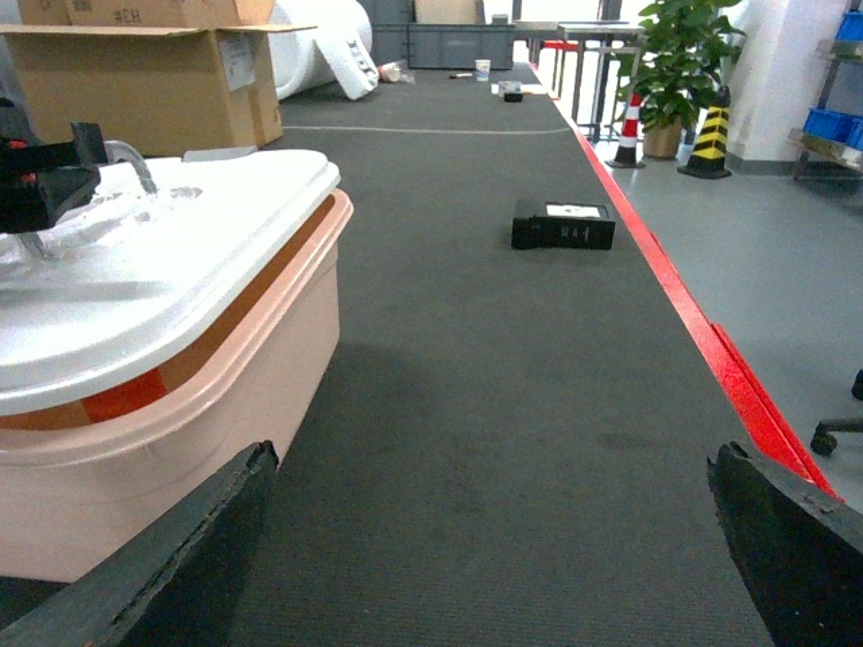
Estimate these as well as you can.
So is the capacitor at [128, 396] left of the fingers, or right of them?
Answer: Left, that's it.
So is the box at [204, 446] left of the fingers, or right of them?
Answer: Left, that's it.
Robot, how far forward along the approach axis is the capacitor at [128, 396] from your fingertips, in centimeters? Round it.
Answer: Roughly 9 centimeters.
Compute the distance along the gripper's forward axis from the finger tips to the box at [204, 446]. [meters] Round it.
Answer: Looks like 0.11 meters.
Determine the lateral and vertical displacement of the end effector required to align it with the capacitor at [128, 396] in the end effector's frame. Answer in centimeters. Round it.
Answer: It's 13 centimeters left and 6 centimeters down in the gripper's frame.
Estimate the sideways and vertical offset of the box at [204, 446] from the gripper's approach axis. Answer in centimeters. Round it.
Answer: To center the box at [204, 446] on the tool axis, the gripper moves 12 centimeters left and 10 centimeters down.
